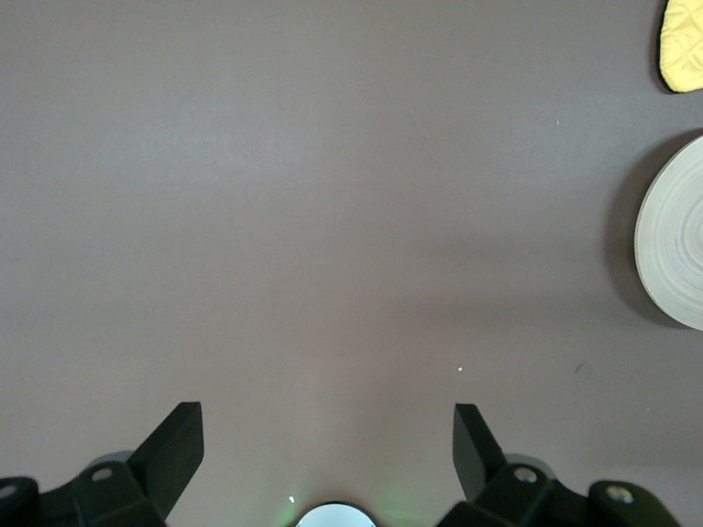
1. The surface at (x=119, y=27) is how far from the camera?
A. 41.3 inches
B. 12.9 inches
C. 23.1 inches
C
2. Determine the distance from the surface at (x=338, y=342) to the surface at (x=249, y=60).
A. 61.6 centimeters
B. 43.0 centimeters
B
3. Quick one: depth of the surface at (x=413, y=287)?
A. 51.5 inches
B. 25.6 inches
B
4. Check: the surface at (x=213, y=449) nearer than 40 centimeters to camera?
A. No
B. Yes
A
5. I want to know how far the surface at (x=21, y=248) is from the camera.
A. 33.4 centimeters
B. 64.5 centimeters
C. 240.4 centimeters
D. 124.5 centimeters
B
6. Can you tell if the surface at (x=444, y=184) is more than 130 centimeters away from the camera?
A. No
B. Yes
A
